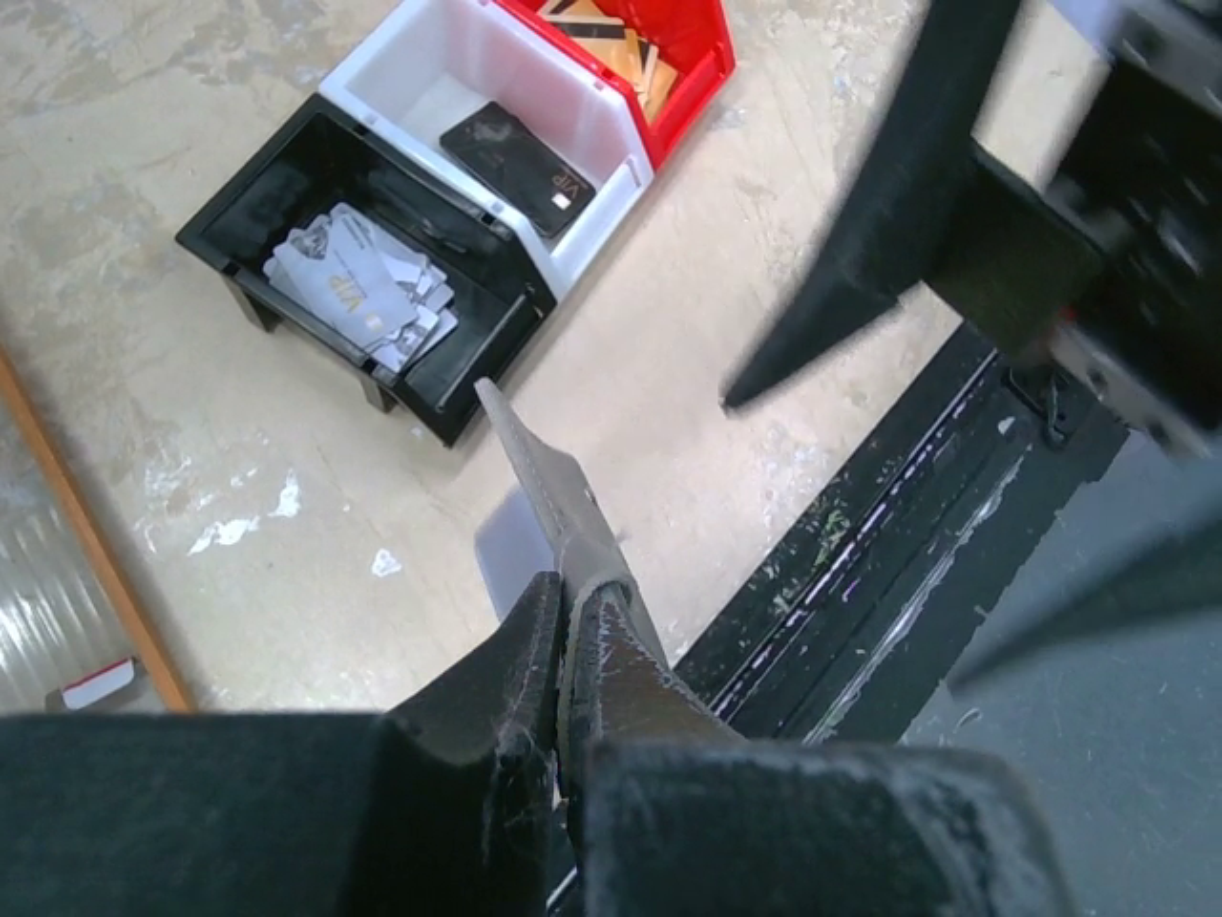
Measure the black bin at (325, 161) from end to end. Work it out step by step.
Actual size ≈ 18.2 cm
Edge pixels: (237, 175), (509, 362)
Size in the image = √((509 - 237)² + (362 - 175)²) = 330 px
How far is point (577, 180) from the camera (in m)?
0.521
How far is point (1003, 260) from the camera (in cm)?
19.9
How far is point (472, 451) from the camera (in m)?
0.485
